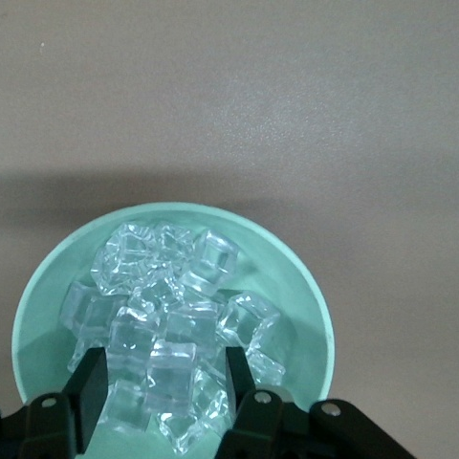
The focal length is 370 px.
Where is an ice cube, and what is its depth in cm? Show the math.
Location: (211, 267)
Edge pixels: (193, 255), (232, 273)
Span in pixels = √((232 − 193)² + (273 − 255)²) = 43 px
Real span ≈ 2.2 cm
Depth = focal length × real span ÷ span in pixels = 370 × 2.2 ÷ 43 = 18.9 cm
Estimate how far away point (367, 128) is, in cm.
18.7
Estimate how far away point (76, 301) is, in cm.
18.0
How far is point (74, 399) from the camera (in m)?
0.119
